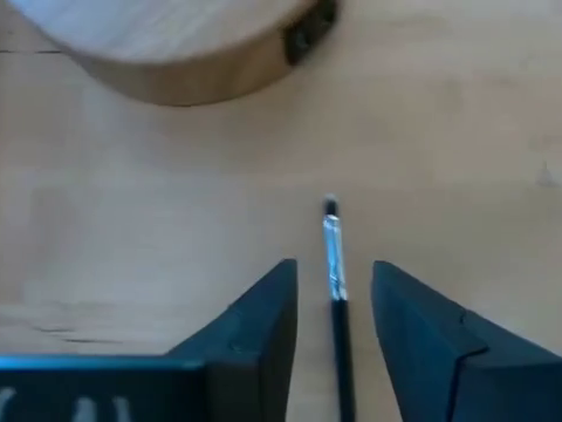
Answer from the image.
Q1. distance camera the silver-ferruled brush at (x=335, y=251)
Answer in mm. Just the number.
A1. 143

Q2. Which of the surface at (x=262, y=52) and the surface at (x=132, y=158) is at the greater distance from the camera?
A2. surface at (x=132, y=158)

Q3. Find the real distance, not the image one, between the surface at (x=111, y=141) and the silver-ferruled brush at (x=335, y=251). Answer in mm. Just the number.
A3. 100

Q4. Let me check the distance from the surface at (x=306, y=312) to the surface at (x=262, y=52). Answer in mm. Just the number.
A4. 96

Q5. I'd like the distance from the camera to the surface at (x=128, y=327). Answer in mm. Just the number.
A5. 148

Q6. At what distance from the camera does the surface at (x=479, y=246) appear? Answer in mm. Just the number.
A6. 138

